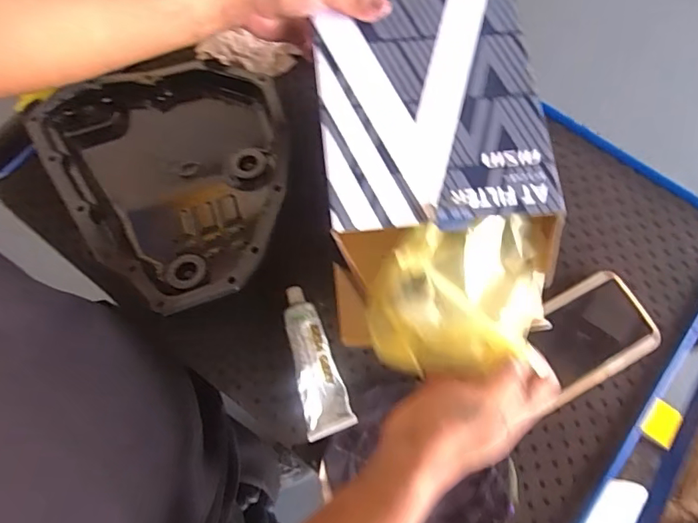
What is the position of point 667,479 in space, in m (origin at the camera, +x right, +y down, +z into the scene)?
(0.366, 0.250, 0.588)

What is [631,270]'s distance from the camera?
533 mm

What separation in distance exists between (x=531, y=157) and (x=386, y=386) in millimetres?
246

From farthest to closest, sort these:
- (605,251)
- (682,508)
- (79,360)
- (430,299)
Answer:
(682,508) > (605,251) > (430,299) > (79,360)

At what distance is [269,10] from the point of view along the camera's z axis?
18.73 inches

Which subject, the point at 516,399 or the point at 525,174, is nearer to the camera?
the point at 516,399

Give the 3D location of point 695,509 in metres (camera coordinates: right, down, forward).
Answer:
(0.405, 0.290, 0.596)

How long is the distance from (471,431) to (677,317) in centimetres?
30.3

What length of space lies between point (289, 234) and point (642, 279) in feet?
1.205

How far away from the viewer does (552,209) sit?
43.8 cm

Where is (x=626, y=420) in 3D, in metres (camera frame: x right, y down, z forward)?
(0.260, 0.149, 0.481)

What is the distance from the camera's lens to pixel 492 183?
443 mm

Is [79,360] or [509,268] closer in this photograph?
[79,360]

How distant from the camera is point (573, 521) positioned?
1.501ft

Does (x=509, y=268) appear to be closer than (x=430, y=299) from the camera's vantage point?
No

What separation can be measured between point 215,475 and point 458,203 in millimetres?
350

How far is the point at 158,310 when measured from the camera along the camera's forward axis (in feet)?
1.568

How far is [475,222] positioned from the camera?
0.431m

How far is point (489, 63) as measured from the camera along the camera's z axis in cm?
47.8

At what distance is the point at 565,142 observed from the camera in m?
0.586

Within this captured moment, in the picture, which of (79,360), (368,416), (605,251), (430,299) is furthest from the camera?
(605,251)

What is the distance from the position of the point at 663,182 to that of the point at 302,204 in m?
0.392

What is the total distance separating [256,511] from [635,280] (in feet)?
1.587
